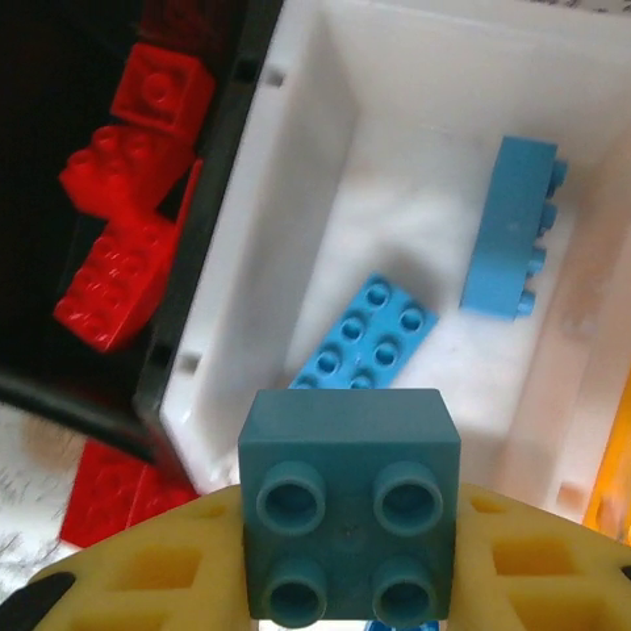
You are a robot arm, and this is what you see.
- Set the gripper width for the red lego at x=164, y=95: how wide is it (cm)? No need to be exact.
- 4 centimeters
- How far into the scene is the red lego at x=164, y=95, counting from the camera (cm)? No need to be exact.
- 22 centimeters
- If I drew a straight line from the red lego at x=164, y=95 to the white bin at x=385, y=105, how long would it be (cm)? No need to be exact.
- 9 centimeters
